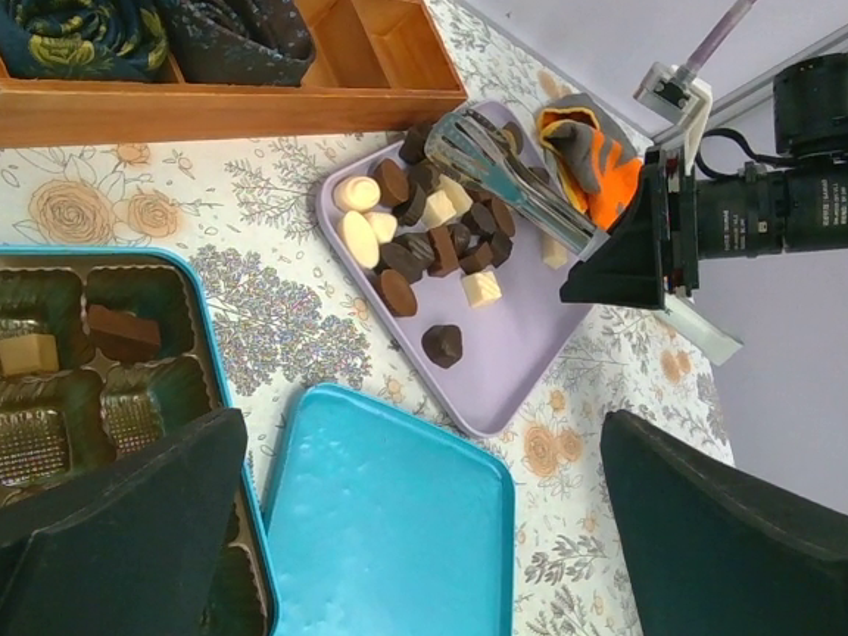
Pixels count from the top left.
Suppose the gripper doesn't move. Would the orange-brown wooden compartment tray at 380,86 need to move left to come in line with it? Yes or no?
No.
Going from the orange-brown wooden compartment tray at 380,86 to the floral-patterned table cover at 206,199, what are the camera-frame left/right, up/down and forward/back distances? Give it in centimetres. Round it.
Left by 10cm, down by 10cm, back by 8cm.
